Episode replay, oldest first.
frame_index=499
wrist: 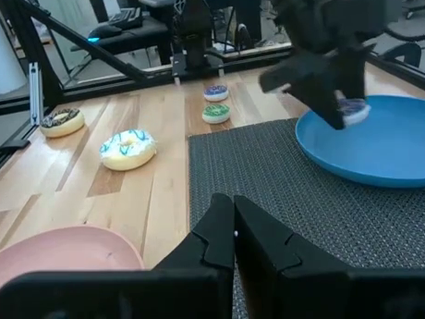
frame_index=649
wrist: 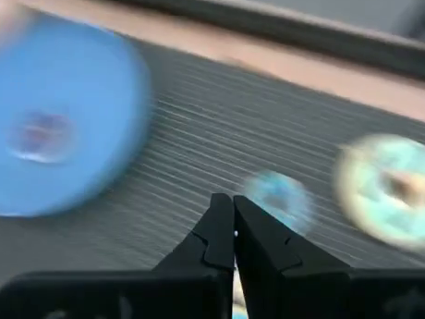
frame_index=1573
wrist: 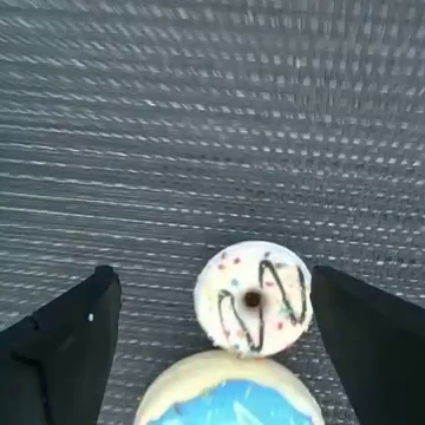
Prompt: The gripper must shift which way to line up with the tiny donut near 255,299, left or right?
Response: I'd say right.

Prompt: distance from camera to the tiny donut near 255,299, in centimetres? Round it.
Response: Estimated at 16 cm.

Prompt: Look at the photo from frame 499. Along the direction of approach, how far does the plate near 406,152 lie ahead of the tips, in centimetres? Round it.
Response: Close to 24 cm.

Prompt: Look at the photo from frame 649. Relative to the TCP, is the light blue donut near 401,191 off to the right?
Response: Yes.

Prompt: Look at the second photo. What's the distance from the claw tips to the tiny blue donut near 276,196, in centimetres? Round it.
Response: About 15 cm straight-line.

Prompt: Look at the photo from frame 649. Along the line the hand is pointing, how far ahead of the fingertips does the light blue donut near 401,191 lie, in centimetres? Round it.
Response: Approx. 11 cm.

